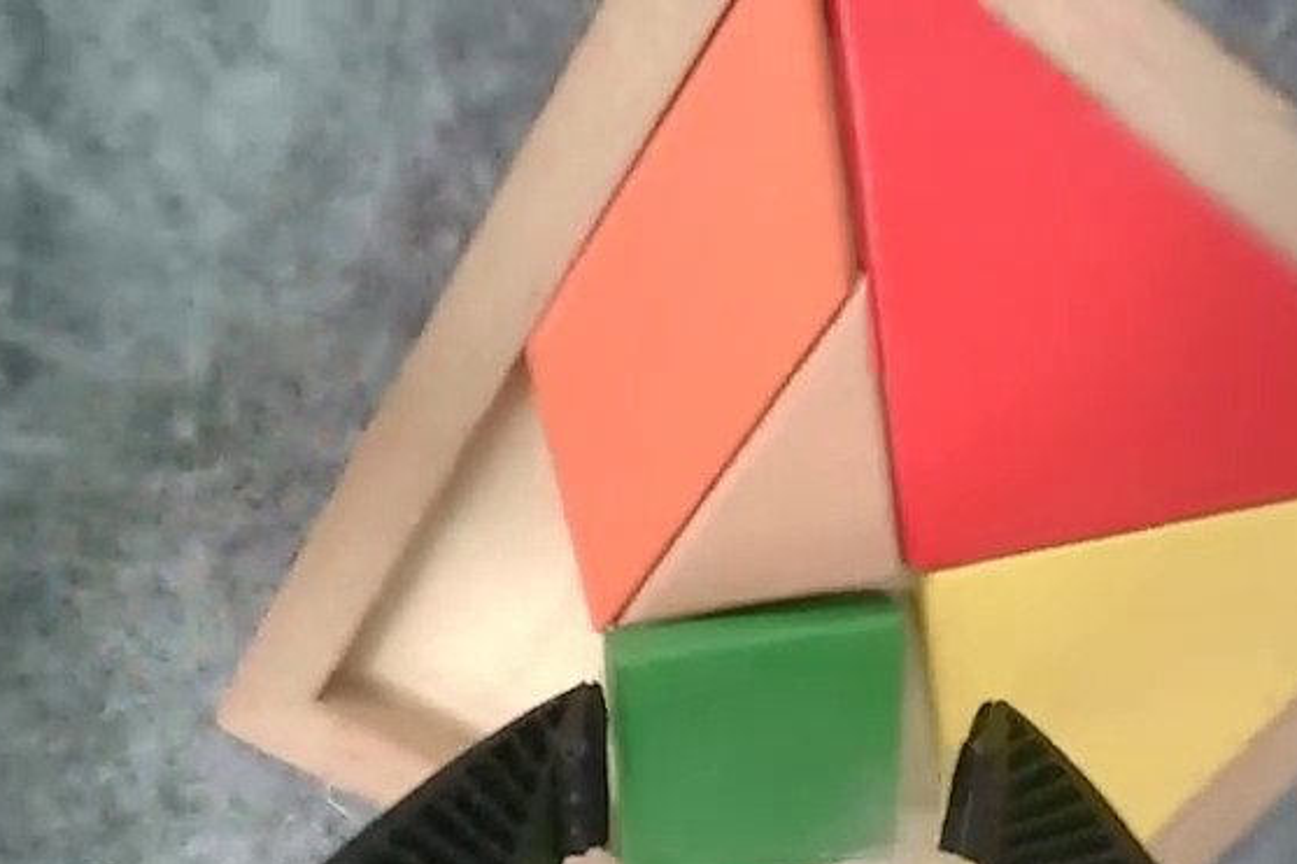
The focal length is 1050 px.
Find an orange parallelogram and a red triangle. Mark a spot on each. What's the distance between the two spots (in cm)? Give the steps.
Orange parallelogram: pixel (704, 306), depth ≈ 11.3 cm
Red triangle: pixel (1100, 306), depth ≈ 11.4 cm
Difference in the image plane ≈ 4.3 cm
Depth difference = 11.4 - 11.3 = 0.1 cm
Distance = √(difference in the image plane² + depth difference²) = √(4.3² + 0.1²) = 4.3 cm
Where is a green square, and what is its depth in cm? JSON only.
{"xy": [755, 781], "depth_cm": 13.1}
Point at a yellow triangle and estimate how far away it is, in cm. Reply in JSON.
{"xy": [1170, 632], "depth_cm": 12.9}
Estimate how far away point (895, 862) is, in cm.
14.2
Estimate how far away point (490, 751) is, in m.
0.111
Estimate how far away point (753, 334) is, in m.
0.114
